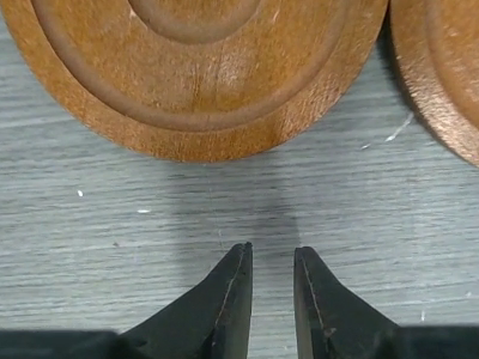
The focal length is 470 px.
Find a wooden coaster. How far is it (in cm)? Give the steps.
Position in the image: (198, 32)
Endpoints: (12, 34), (376, 34)
Apparent size = 376 − 12 = 364 px
Physical size ≈ 10.2 cm
Distance from the camera = focal length × physical size / apparent size = 470 × 10.2 / 364 = 13.2 cm
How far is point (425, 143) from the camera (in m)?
0.151
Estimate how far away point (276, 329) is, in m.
0.168
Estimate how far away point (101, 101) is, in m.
0.137
